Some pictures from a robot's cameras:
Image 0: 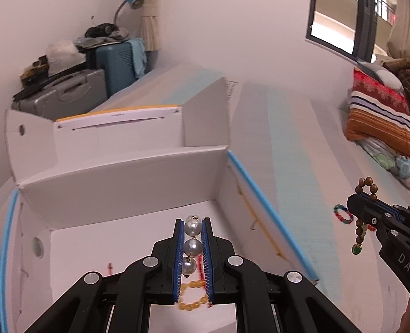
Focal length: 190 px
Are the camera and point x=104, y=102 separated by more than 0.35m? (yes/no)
yes
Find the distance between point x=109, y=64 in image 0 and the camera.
0.780m
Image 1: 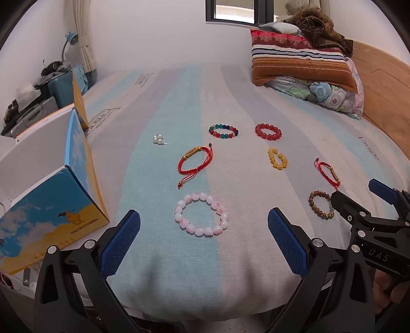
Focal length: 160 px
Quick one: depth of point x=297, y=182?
0.253m
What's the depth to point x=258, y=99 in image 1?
0.601m
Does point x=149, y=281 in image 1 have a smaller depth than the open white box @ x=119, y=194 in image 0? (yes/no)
yes
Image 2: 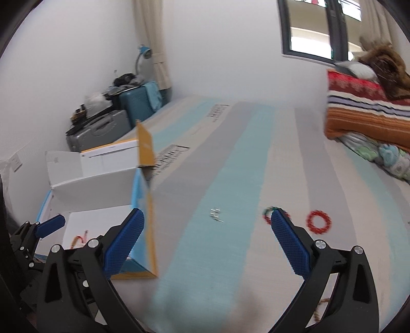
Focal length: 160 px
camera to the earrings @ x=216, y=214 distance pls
0.375m
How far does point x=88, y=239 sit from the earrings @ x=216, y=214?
0.363m
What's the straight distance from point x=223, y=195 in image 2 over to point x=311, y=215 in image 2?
0.249m
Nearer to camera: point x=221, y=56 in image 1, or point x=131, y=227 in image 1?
point x=131, y=227 in image 1
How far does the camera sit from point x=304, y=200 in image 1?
0.223m
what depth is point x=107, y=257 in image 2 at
0.057m
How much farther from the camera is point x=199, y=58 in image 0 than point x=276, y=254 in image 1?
0.967m
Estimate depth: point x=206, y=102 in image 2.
1.144m
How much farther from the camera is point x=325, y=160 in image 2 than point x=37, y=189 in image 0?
0.352m
